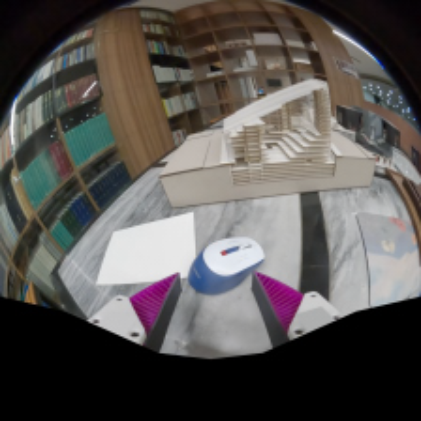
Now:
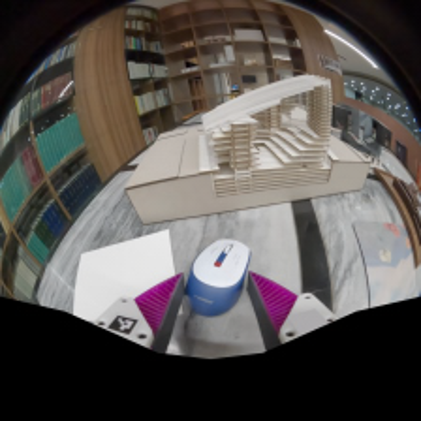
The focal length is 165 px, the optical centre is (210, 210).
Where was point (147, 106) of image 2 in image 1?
[175, 109]
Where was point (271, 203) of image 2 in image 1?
[282, 194]
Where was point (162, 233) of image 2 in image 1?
[187, 216]
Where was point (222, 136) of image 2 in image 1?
[237, 135]
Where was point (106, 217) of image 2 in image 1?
[138, 203]
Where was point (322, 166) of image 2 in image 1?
[326, 161]
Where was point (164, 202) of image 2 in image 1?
[191, 188]
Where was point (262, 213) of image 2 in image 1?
[273, 201]
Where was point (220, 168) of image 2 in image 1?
[237, 161]
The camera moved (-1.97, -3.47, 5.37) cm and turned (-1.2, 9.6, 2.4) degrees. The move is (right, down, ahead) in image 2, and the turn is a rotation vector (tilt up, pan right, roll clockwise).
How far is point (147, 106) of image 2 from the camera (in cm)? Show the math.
Match in image 1: (175, 109)
Lens distortion: too large to triangulate
Estimated depth ≈ 161.0 cm
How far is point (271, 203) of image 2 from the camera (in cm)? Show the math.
Match in image 1: (282, 194)
Lens distortion: too large to triangulate
Estimated depth ≈ 29.3 cm
